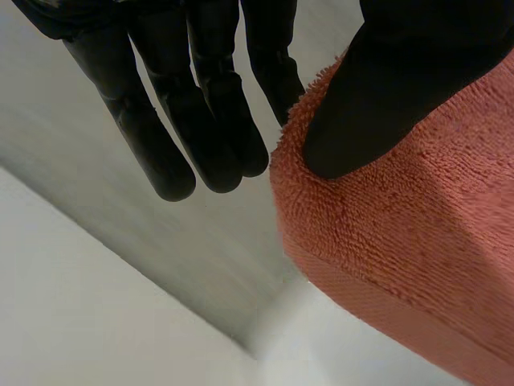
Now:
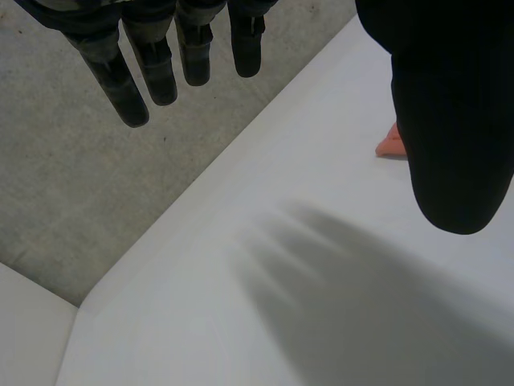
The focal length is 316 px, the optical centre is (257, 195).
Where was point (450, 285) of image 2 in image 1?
out of view
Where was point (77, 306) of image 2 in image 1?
[242, 344]
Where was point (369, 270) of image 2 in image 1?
out of view
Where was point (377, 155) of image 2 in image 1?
out of view
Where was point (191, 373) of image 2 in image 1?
out of view
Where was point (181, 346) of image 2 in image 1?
out of view
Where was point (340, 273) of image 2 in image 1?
out of view
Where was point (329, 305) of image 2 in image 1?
out of view
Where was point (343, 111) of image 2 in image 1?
out of view
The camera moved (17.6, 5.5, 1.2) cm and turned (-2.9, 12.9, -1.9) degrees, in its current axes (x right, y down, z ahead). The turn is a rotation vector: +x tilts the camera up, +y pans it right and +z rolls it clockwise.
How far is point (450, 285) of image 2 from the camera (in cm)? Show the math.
In image 1: out of view, so can't triangulate
Depth by eye ≈ 15.7 cm
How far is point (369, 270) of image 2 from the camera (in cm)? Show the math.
In image 1: out of view, so can't triangulate
Depth by eye ≈ 19.7 cm
